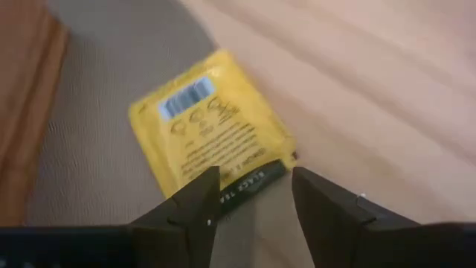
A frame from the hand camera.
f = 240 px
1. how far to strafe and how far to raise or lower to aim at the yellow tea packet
left 0.023 m; up 0.014 m
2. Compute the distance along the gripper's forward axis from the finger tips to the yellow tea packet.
approximately 0.017 m
